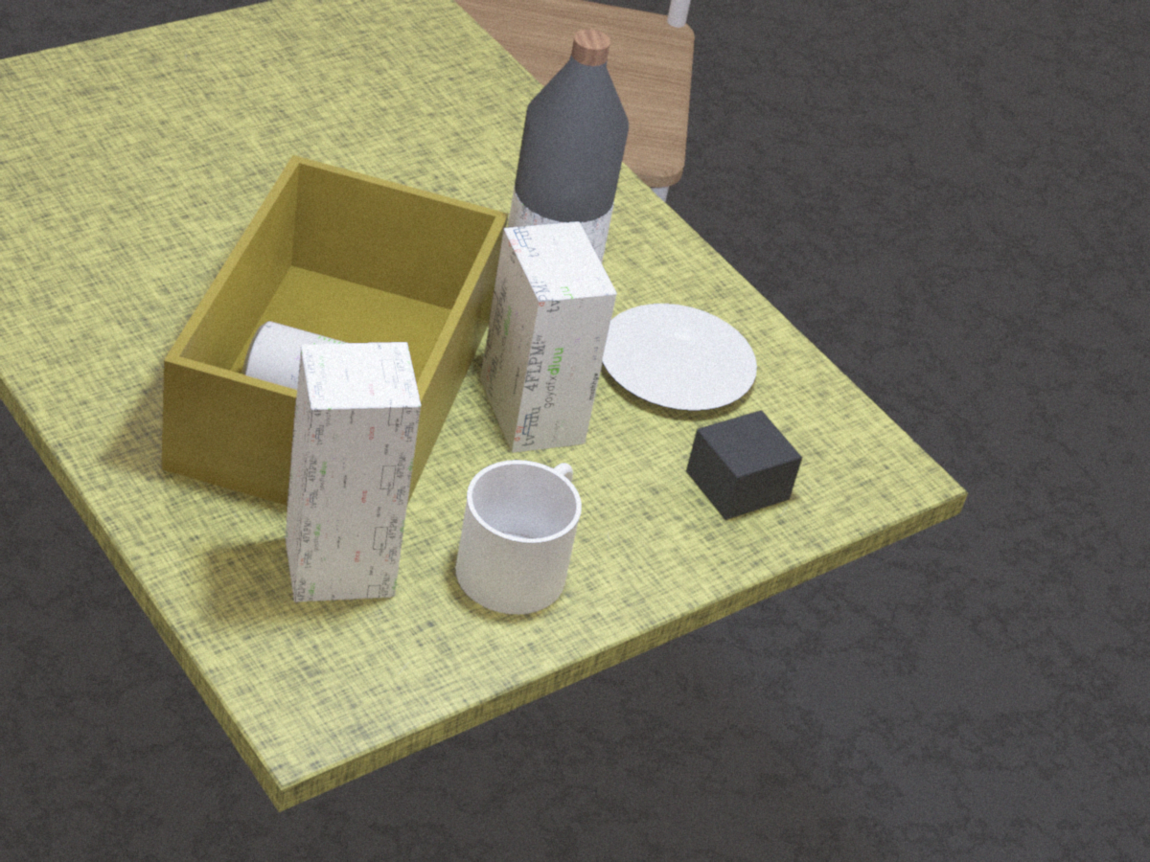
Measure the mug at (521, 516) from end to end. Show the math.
Physical size ~ 12.1 cm
Edge pixels: (506, 612), (530, 461)
Apparent size = sqrt((530 - 506)**2 + (612 - 461)**2) = 153 px
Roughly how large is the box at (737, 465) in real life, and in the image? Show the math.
Physical size ~ 9.0 cm
Edge pixels: (693, 480), (794, 448)
Apparent size = sqrt((794 - 693)**2 + (480 - 448)**2) = 106 px
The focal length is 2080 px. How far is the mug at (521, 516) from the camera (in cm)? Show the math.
Distance from the camera = focal length * physical size / apparent size = 2080 * 12.1 / 153 = 164.5 cm
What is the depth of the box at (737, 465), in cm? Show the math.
Distance from the camera = focal length * physical size / apparent size = 2080 * 9.0 / 106 = 176.6 cm
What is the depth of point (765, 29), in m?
4.073
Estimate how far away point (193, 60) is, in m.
2.143
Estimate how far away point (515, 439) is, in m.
1.775
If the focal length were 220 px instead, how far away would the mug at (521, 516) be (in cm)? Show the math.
Distance from the camera = focal length * physical size / apparent size = 220 * 12.1 / 153 = 17.4 cm
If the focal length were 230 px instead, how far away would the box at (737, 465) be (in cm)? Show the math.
Distance from the camera = focal length * physical size / apparent size = 230 * 9.0 / 106 = 19.5 cm
